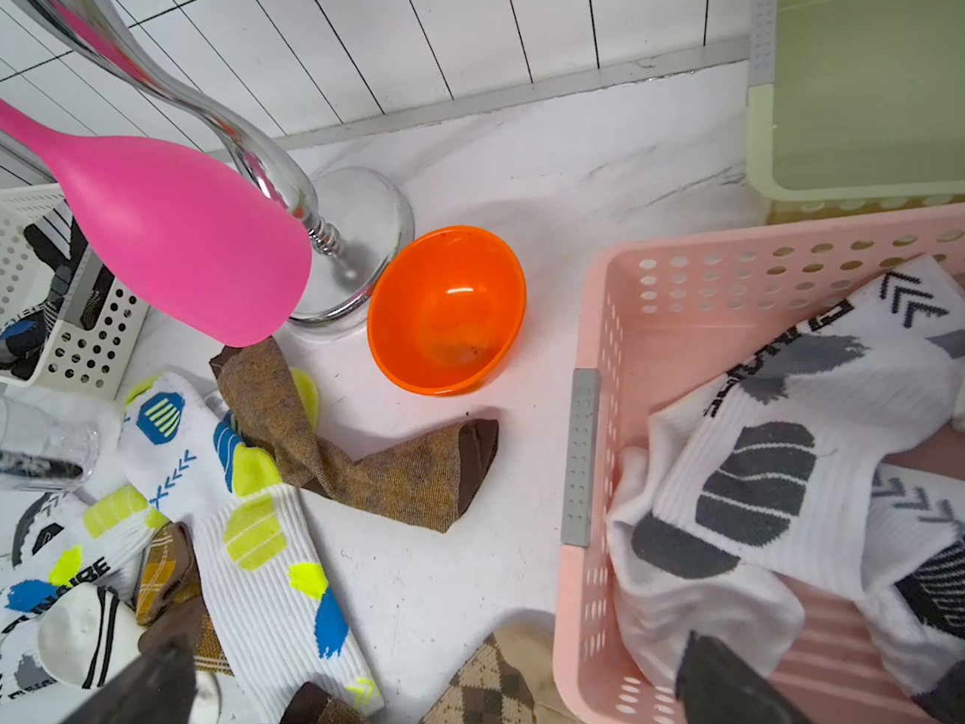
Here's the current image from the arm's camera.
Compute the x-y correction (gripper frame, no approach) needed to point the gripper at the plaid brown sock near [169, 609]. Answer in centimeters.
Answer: left by 19.6 centimeters, down by 21.6 centimeters
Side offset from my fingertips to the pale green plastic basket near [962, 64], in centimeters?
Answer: right by 30.8 centimeters
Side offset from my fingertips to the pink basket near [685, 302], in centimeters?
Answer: right by 14.4 centimeters
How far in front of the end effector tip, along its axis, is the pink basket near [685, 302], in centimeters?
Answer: around 21.6 centimeters
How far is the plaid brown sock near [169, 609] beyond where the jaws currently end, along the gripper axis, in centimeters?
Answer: around 19.4 centimeters
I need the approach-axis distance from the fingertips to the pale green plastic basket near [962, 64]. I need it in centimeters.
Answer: around 27.8 centimeters
